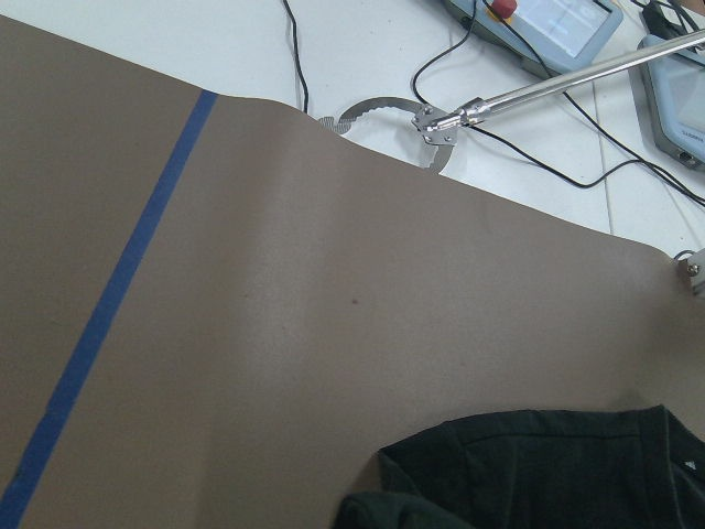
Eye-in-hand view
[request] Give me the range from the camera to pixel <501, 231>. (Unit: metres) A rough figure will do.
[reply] about 0.35 m
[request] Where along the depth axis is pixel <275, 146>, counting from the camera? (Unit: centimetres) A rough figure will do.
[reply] about 33 cm
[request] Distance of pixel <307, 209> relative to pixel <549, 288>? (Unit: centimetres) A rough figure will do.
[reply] about 17 cm
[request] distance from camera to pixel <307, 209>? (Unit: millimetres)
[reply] about 312 mm
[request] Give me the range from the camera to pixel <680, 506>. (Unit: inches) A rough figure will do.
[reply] about 11 in
